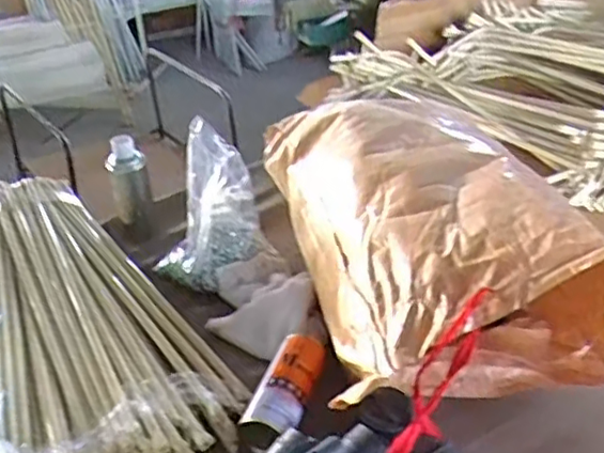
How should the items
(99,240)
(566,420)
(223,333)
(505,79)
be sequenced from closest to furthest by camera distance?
(566,420) → (223,333) → (99,240) → (505,79)

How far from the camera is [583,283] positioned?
89.3 centimetres

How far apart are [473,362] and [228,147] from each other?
0.49 m

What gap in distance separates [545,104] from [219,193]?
922mm

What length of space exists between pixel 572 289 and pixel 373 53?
944 mm

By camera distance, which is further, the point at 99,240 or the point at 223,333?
the point at 99,240

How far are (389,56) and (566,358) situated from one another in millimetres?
1062

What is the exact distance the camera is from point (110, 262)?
108.4 centimetres

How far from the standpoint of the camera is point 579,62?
5.678 feet

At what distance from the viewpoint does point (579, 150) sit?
1.27 meters

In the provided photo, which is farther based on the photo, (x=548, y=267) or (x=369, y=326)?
(x=369, y=326)

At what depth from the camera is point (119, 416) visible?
819mm

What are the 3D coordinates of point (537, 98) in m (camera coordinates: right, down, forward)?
(0.570, -0.310, 1.619)

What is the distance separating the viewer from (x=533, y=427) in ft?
2.64

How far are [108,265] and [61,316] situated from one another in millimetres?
128

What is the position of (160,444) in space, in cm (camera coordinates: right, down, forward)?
(-16.5, 25.5, 79.5)

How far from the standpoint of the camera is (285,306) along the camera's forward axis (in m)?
0.98

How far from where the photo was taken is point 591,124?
4.325ft

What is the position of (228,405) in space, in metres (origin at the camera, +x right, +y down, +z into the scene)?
(-0.093, 0.226, 0.855)

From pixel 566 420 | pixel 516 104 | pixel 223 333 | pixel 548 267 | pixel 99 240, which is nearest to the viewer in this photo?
pixel 548 267

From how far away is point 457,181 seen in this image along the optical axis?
3.188 feet

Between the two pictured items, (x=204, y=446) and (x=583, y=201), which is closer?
(x=204, y=446)

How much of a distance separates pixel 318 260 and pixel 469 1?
1212 mm
